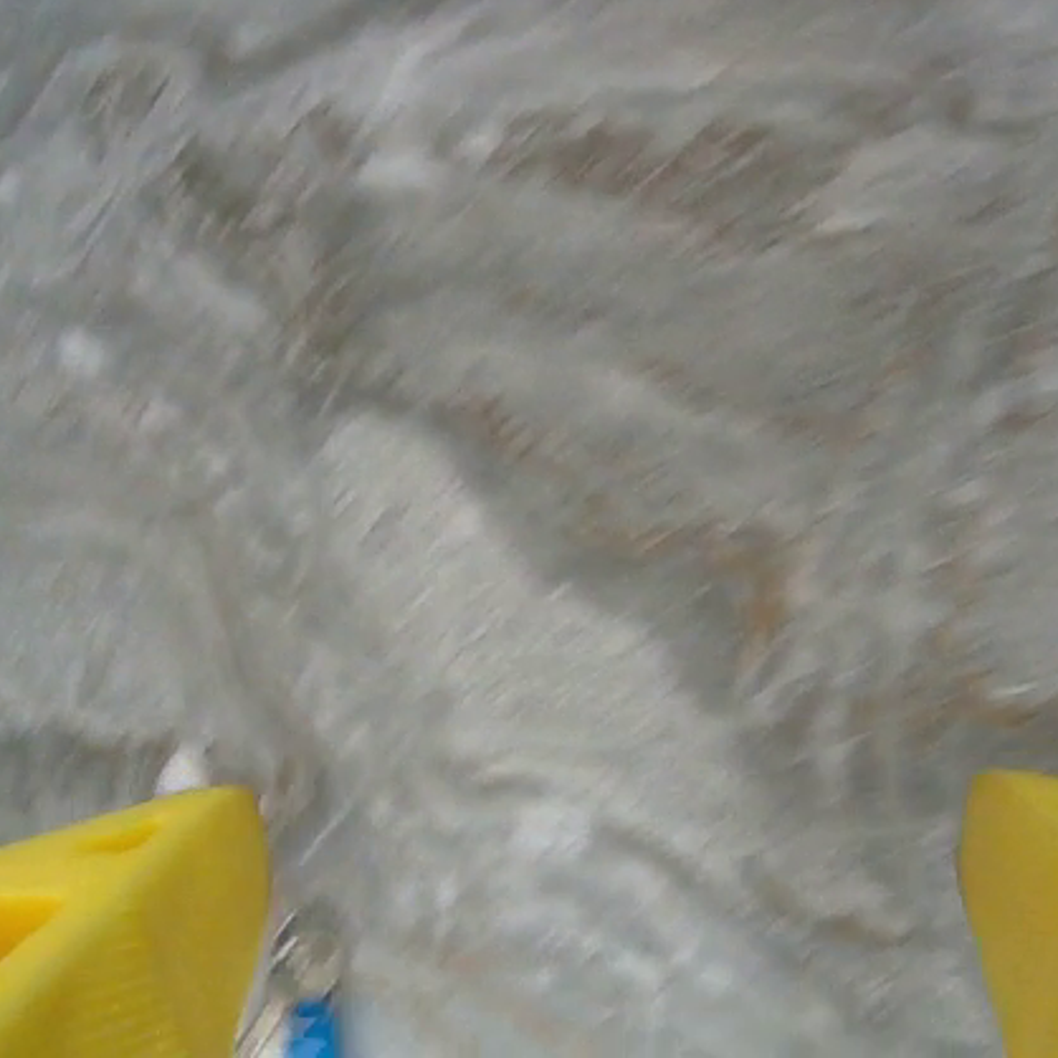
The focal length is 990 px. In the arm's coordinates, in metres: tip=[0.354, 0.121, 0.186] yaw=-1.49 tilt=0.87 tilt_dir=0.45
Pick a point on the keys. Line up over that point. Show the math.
Keys: pixel (304, 1013)
Where the gripper would land: (882, 815)
Gap right in the image ≈ -0.168 m
Gap up in the image ≈ -0.052 m
Image right, in the arm's axes = (cos(yaw), sin(yaw)) = (cos(-1.49), sin(-1.49)) = (0.081, -0.997)
Image up, in the arm's axes = (-sin(yaw), cos(yaw)) = (0.997, 0.081)
Move = gap right × image right + gap up × image up = -0.168 × (0.081, -0.997) + (-0.052) × (0.997, 0.081) = (-0.065, 0.163) m
Target = tip + move = (0.354, 0.121) + (-0.065, 0.163) = (0.289, 0.284) m
Length of the move = √((-0.065)² + 0.163²) = 0.175 m
Already lined up (within 0.02 m)? 0.175 ≥ 0.02, so no
